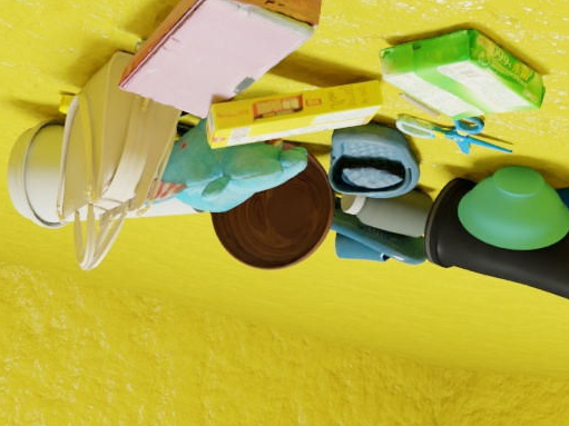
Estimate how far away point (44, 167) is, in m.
1.139
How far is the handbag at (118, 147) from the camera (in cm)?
101.5
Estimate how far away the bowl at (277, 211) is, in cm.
118.5
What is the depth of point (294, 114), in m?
0.908
